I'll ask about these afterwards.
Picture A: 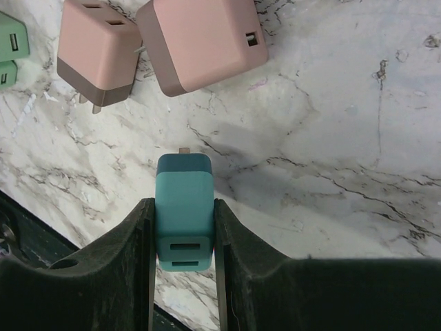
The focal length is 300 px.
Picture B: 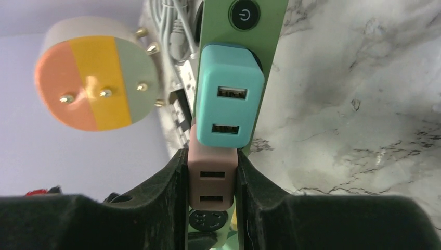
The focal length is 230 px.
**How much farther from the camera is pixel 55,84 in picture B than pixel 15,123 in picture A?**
16.4 centimeters

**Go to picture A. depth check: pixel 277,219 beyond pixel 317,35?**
Yes

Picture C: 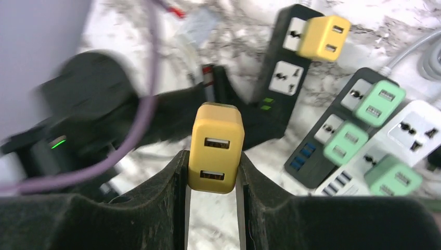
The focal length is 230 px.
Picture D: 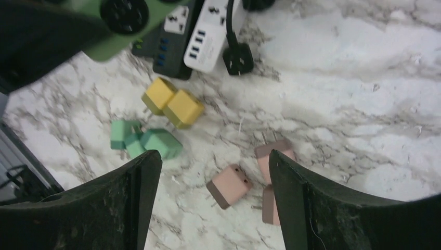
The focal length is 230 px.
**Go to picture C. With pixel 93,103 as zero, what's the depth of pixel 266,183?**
-7.3 centimeters

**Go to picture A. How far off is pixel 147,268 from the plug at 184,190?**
3.7 centimeters

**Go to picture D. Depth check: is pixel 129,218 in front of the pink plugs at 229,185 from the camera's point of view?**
Yes

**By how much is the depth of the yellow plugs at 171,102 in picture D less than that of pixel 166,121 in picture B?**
34.8 centimeters

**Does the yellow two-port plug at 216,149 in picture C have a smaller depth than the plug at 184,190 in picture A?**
Yes

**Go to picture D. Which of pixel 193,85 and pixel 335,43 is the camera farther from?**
Pixel 193,85

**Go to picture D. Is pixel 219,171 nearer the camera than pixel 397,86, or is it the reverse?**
Pixel 397,86

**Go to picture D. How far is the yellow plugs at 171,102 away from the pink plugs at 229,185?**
13.8 centimeters

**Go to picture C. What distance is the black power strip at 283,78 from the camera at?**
27.1 centimeters

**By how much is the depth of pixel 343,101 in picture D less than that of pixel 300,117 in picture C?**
5.8 centimeters

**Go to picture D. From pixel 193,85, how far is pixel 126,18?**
16.2 centimeters

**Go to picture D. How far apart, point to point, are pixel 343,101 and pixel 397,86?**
5.3 centimeters

